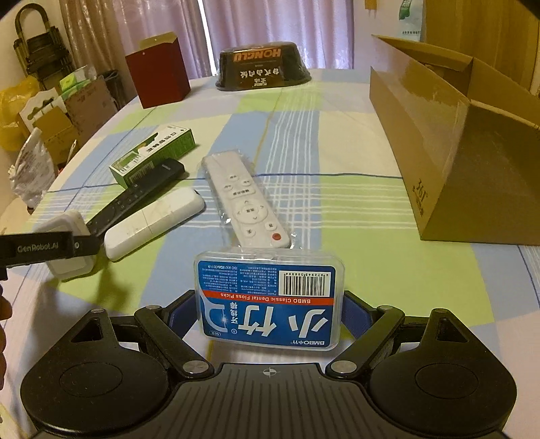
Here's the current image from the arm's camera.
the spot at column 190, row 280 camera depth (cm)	19
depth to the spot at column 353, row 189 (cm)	24
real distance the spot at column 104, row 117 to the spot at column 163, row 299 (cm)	131
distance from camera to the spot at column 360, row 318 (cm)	10
